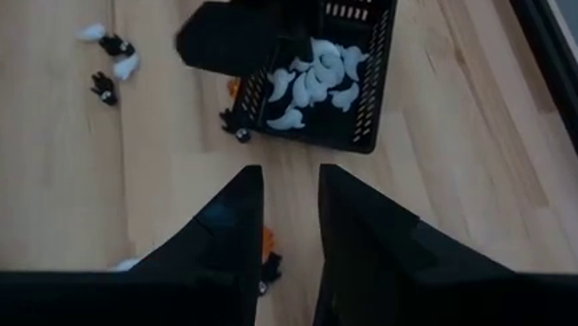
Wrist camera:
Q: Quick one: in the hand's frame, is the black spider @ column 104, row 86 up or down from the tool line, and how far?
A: Down 7.2 cm.
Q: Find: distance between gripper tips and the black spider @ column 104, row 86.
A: 34.0 cm.
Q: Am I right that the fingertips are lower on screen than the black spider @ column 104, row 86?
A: Yes.
